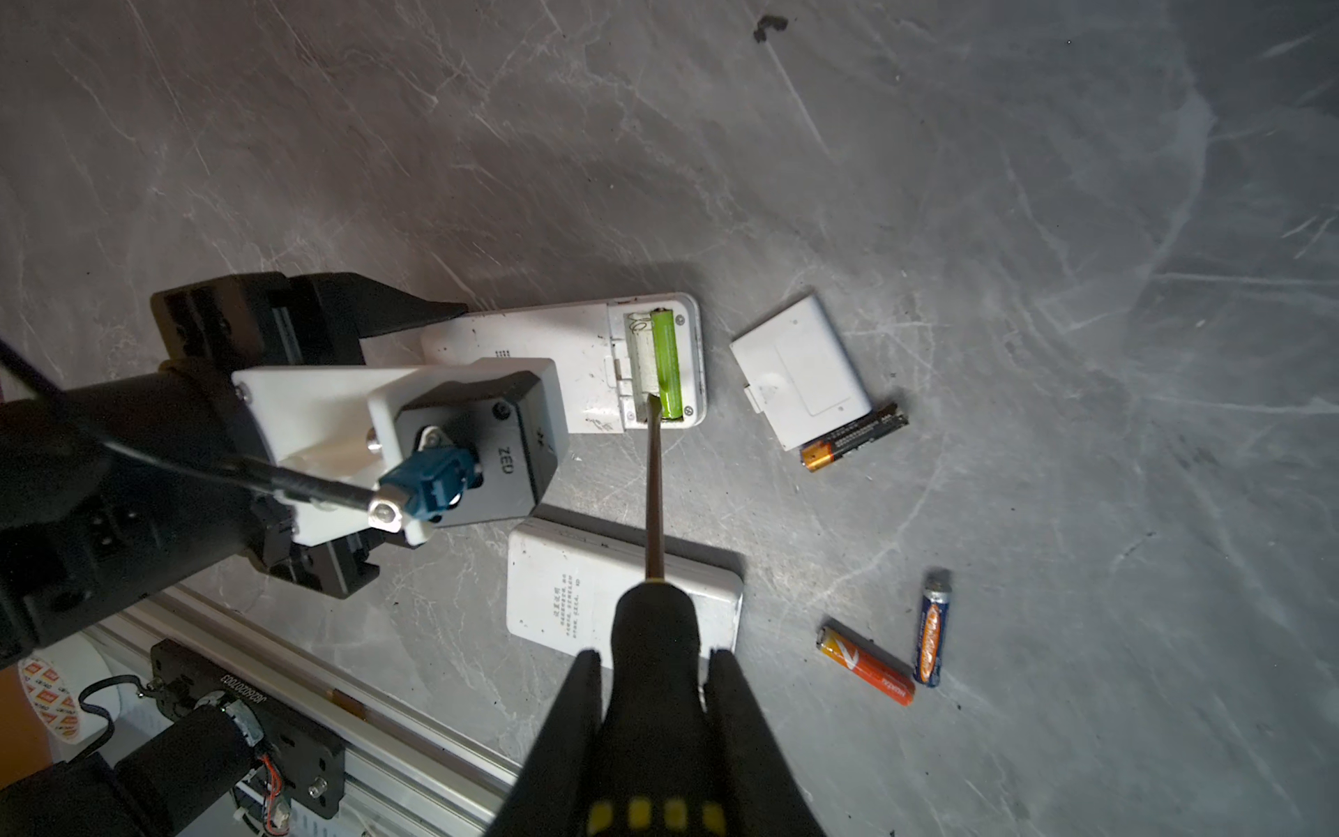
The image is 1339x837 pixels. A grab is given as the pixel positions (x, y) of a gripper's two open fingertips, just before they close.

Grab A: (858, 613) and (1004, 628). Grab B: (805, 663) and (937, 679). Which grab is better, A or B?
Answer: A

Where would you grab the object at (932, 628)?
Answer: [[890, 620], [969, 635]]

